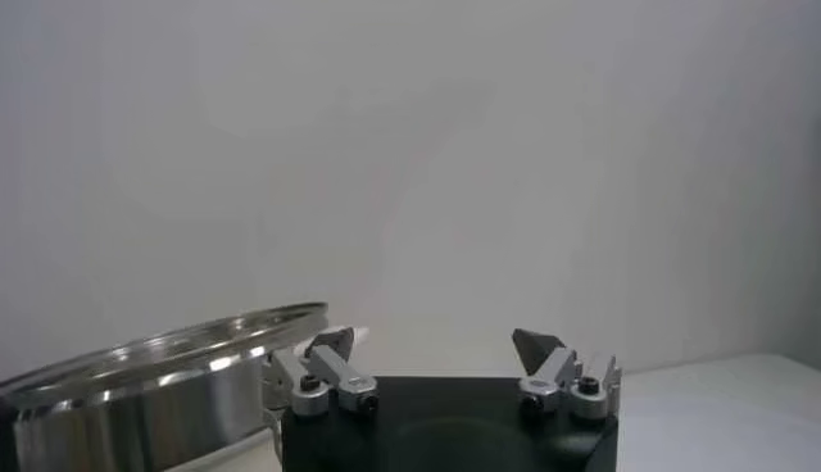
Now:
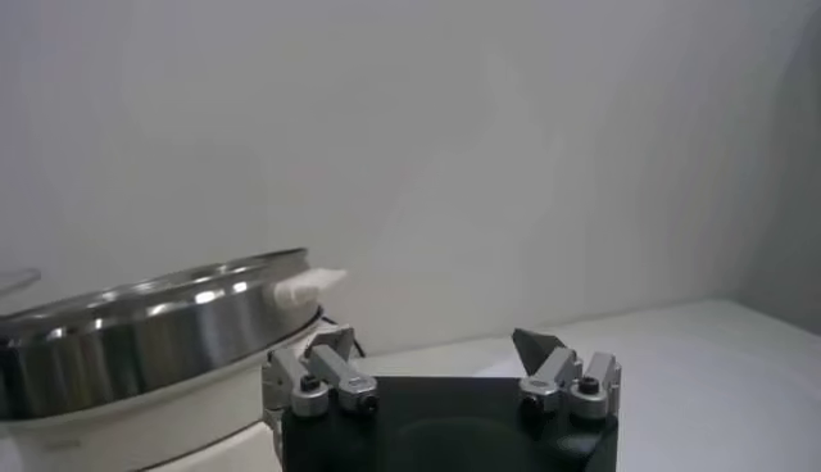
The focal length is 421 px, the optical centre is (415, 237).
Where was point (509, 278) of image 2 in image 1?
[537, 331]
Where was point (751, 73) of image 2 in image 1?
[784, 117]
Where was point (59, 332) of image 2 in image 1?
[64, 405]
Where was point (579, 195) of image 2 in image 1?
[608, 243]
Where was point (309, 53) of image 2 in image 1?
[331, 104]
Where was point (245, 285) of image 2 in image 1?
[263, 349]
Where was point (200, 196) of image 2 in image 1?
[219, 246]
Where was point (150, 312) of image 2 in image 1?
[162, 382]
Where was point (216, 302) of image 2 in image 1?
[231, 368]
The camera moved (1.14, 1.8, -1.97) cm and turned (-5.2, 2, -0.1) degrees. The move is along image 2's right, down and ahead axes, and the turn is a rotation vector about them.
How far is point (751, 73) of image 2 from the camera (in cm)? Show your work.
In image 1: (784, 117)
Lens distortion: small
Corrected for the turn = (784, 117) rotated by (5.2, -2, 0.1) degrees = (770, 79)
Parallax in x = 770 - 751 = 19 px
Pixels from centre = 770 - 415 = 355 px
Depth = (focal length * move right - pixels from centre * move ahead) / parallax = (421 * 1.14 - 355 * (-1.97)) / 19 = (479.94 - (-699.35)) / 19 = 1179.29 / 19 = 62.1 cm
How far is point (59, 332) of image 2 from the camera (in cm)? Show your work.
In image 1: (64, 405)
Lens distortion: small
Corrected for the turn = (64, 405) rotated by (5.2, -2, 0.1) degrees = (50, 366)
Parallax in y = 366 - 332 = 34 px
Pixels from centre = 366 - 237 = 129 px
Depth = (focal length * move down - pixels from centre * move ahead) / parallax = (421 * 1.8 - 129 * (-1.97)) / 34 = (757.8 - (-254.13)) / 34 = 1011.93 / 34 = 29.8 cm
